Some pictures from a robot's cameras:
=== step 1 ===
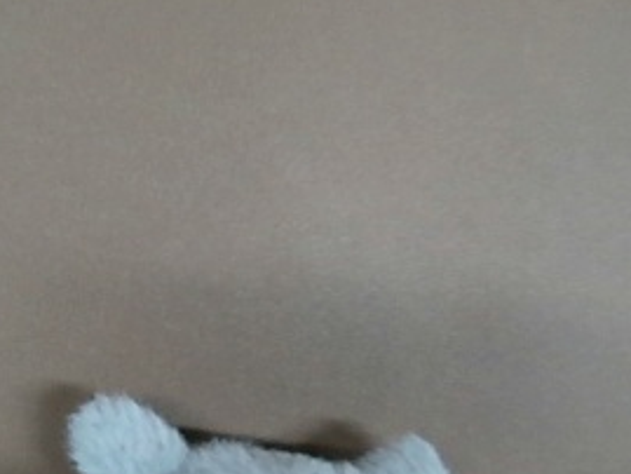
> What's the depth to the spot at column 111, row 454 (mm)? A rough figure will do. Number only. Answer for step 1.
189
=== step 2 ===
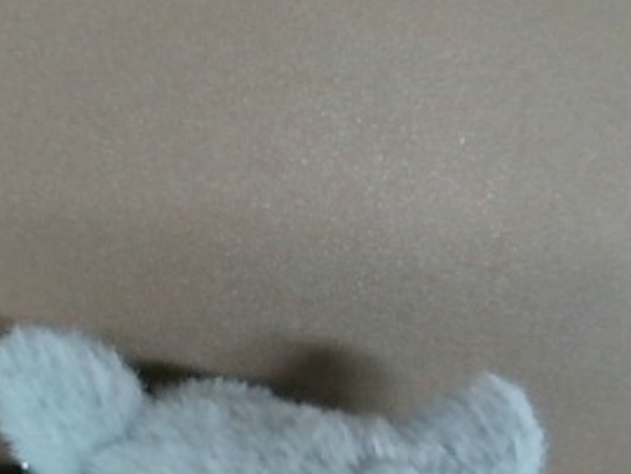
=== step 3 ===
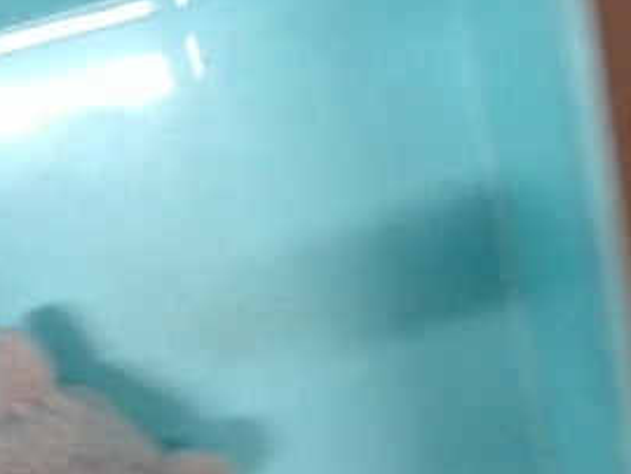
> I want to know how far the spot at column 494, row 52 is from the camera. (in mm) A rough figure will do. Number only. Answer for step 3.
255
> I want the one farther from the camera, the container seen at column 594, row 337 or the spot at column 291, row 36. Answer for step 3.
spot at column 291, row 36
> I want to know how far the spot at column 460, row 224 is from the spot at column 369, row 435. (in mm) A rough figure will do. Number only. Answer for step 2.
57
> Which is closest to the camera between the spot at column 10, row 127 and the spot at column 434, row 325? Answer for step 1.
spot at column 10, row 127
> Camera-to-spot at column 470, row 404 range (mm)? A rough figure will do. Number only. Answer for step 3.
303
